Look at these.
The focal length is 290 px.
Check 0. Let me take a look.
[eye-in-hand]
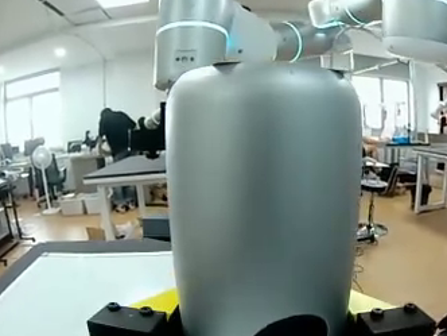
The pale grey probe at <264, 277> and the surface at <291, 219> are 0.6 in apart.
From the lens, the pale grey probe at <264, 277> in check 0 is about 2.6 in away.
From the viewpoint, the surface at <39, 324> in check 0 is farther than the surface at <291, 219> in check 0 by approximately 10.2 in.
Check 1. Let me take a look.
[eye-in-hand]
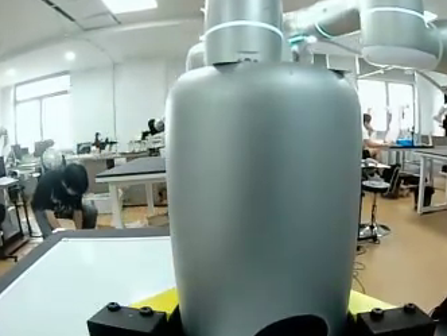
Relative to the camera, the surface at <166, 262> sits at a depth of 21.4 in.
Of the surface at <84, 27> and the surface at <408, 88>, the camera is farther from the surface at <408, 88>.
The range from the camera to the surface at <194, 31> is 158.2 in.
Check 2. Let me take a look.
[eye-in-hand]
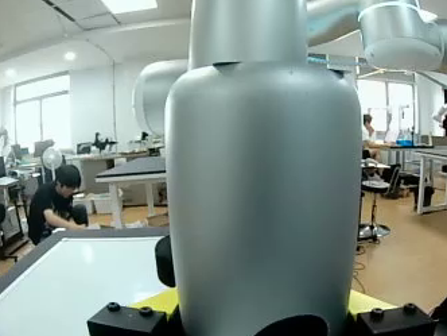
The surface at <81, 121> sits 205.8 in from the camera.
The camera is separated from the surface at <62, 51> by 154.6 in.
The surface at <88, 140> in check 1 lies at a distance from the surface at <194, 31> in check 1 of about 117.2 in.
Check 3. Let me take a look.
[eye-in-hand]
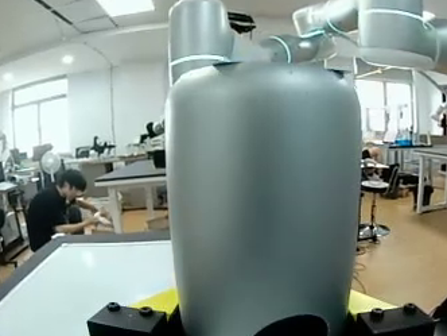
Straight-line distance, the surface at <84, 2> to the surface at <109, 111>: 110.2 in.
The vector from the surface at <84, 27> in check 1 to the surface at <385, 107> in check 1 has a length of 210.1 in.
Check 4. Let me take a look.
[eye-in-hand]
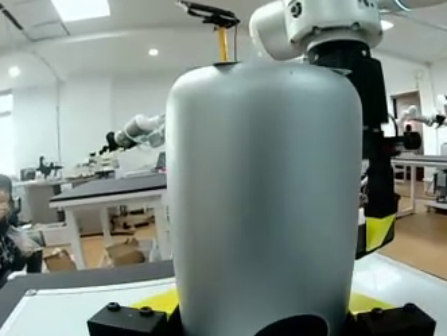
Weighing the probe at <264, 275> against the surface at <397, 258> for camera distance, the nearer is the probe at <264, 275>.
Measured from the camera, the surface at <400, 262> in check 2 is 69.6 in away.
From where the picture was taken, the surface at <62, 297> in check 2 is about 15.8 in away.
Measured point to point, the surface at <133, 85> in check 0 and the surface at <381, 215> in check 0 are 180.4 in apart.
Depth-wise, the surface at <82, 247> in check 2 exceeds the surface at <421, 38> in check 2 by 10.9 in.
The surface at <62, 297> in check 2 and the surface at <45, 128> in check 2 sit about 241.0 in from each other.
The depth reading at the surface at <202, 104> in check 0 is 2.7 in.
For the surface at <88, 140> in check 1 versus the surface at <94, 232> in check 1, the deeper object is the surface at <88, 140> in check 1.
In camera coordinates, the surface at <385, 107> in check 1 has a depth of 186.7 in.
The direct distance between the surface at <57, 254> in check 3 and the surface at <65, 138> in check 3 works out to 216.8 in.
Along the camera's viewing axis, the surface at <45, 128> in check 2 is 206.3 in out.
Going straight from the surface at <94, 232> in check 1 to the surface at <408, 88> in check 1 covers 235.5 in.
